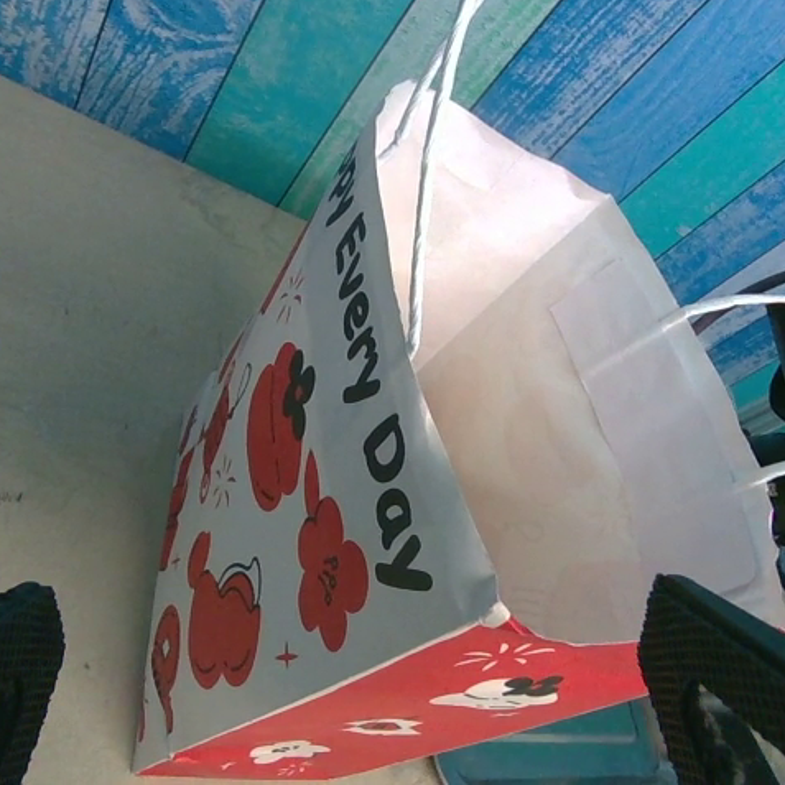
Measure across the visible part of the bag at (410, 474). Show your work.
Actual span ≈ 21.5 cm
Opposite edges: (334, 177), (478, 740)
Apparent span = sqrt((478 - 334)^2 + (740 - 177)^2) = 581 px
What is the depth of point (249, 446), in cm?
24.1
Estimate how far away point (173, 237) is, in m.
0.501
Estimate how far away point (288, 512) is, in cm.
20.4
